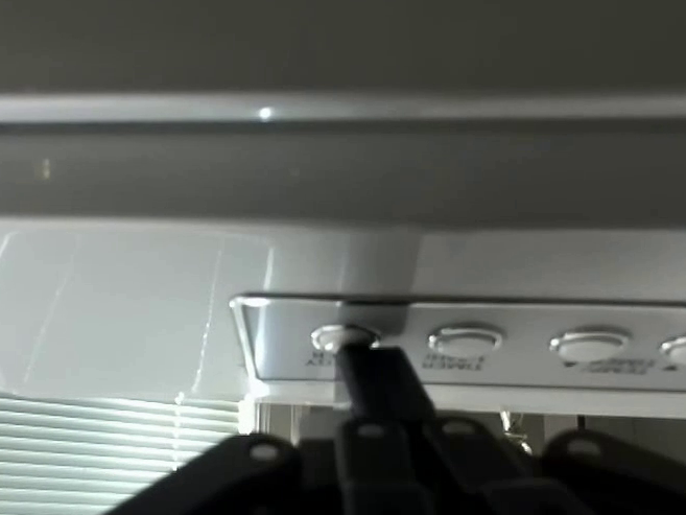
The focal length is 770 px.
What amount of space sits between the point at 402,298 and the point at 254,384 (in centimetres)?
6.2

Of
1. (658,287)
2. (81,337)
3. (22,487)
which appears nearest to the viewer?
(658,287)

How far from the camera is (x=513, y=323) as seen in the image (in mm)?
168

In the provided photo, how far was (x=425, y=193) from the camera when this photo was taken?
0.454 feet

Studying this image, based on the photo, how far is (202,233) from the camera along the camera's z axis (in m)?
0.140

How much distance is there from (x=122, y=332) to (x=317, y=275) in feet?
0.181

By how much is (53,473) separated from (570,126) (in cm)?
114.3

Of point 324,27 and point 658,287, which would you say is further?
point 658,287

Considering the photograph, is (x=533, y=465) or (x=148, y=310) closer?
(x=533, y=465)

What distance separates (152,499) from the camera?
103 millimetres

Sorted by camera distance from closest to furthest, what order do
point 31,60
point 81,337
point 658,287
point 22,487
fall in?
1. point 31,60
2. point 658,287
3. point 81,337
4. point 22,487

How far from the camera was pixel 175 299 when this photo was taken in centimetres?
16.2

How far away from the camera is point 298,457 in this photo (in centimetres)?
11.8

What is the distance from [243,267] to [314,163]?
0.088 feet

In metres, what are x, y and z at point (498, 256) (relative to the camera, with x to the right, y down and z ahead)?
(0.028, 0.000, 0.146)

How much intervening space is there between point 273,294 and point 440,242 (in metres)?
0.038

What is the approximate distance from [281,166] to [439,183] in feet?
0.091

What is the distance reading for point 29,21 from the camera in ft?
0.393

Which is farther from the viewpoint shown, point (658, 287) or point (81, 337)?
point (81, 337)

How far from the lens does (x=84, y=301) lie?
0.164m

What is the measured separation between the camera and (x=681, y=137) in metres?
0.139

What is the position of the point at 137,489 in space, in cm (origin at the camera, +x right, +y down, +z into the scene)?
(-33.0, 37.4, 118.4)

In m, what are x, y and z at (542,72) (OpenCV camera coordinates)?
(0.029, -0.028, 0.122)
